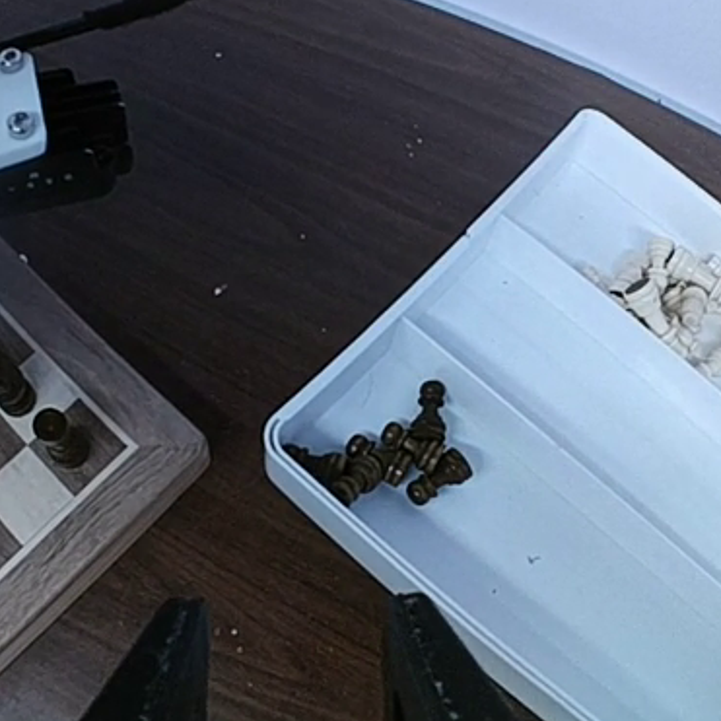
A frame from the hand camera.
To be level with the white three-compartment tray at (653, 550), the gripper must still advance 0.110 m.
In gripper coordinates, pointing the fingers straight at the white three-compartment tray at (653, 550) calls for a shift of 0.159 m right and 0.121 m down.
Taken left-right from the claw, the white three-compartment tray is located 0.159 m right.
